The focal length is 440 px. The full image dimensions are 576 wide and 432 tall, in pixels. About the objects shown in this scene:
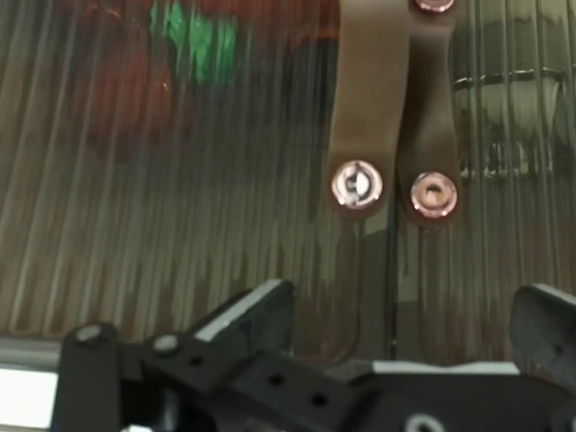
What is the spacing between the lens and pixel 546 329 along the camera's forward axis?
0.13m

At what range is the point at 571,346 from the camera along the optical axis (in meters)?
0.13

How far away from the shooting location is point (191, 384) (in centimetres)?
10.0

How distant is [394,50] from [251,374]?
0.384 feet

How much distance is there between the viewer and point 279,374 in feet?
0.30

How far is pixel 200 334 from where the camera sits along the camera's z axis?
0.12 meters

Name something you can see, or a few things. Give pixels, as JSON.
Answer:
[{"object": "brown handles", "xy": [371, 78]}]

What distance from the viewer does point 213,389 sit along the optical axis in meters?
0.10

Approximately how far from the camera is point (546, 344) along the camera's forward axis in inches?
5.14

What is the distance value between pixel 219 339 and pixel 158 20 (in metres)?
0.28

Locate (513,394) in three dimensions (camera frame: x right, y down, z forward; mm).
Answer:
(46, 36, 88)

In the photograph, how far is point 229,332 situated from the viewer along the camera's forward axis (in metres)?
0.11

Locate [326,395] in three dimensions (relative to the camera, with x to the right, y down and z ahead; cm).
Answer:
(0.7, 3.3, 8.2)
